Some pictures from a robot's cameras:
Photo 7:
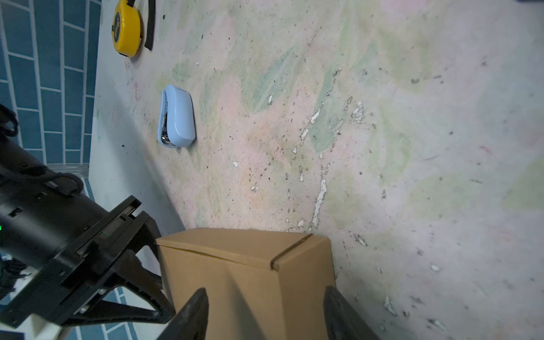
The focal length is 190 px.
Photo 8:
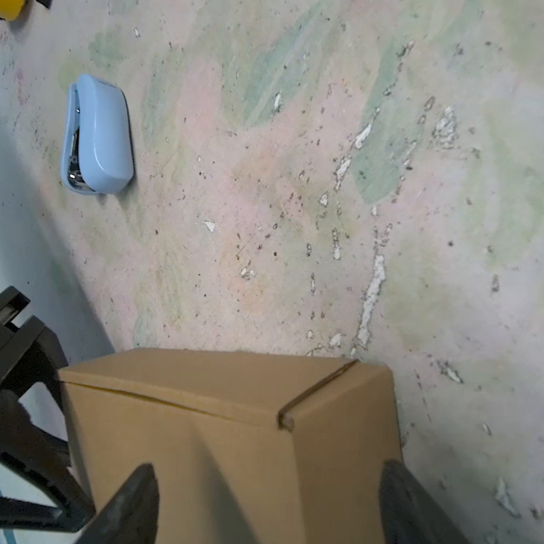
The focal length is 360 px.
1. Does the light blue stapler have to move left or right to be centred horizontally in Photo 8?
Right
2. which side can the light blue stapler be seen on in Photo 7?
Left
